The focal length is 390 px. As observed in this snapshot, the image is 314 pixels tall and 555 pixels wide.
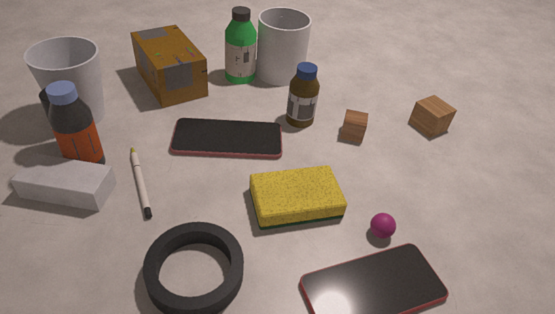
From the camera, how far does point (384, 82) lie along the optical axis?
2.402 feet

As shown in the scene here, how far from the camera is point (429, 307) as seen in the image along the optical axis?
414 mm

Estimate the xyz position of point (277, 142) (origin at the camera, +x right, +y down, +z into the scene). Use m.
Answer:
(0.000, -0.020, 0.571)

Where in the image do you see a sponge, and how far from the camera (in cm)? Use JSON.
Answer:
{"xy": [296, 197], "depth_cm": 47.3}

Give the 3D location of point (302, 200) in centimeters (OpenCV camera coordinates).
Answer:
(3.0, 5.2, 47.0)

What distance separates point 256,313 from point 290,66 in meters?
0.418

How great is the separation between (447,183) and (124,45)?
2.036 ft

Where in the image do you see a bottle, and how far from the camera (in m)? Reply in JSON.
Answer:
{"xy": [240, 47], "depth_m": 0.638}

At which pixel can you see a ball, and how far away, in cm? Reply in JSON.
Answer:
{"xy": [383, 225], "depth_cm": 45.4}

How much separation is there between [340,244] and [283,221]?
2.84 inches

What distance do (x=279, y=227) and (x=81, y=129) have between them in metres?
0.262

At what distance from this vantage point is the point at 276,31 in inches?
24.65

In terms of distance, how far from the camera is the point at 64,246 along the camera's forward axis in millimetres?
430

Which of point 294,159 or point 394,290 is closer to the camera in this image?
point 394,290

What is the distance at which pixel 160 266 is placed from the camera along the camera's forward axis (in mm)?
417

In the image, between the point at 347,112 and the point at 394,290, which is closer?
the point at 394,290

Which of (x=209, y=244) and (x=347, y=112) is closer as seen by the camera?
(x=209, y=244)

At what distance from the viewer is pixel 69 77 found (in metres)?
0.502

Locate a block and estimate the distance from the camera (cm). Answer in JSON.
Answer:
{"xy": [432, 116], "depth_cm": 60.3}

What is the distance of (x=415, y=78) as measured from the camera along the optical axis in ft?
2.467

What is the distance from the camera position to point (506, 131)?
651 millimetres
